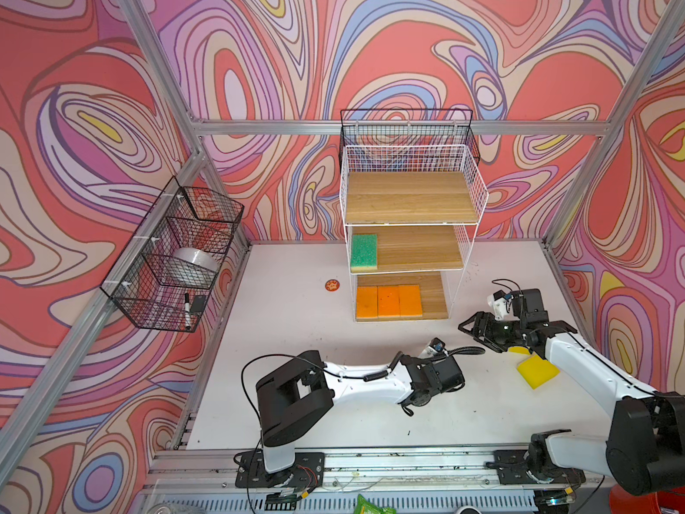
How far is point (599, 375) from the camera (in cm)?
50.1
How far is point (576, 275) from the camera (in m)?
1.12
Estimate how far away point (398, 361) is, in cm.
59.1
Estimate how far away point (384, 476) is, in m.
0.74
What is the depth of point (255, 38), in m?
0.78
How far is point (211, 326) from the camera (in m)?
1.03
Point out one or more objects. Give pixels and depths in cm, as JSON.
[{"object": "pale yellow sponge orange underside", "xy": [410, 304], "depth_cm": 102.4}, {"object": "green sponge", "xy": [364, 248], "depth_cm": 84.6}, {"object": "white wire wooden shelf rack", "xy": [423, 205], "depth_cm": 74.0}, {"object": "silver tape roll", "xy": [195, 262], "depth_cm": 71.5}, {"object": "green snack bag", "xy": [363, 508], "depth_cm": 68.5}]
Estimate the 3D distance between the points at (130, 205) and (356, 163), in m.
0.61
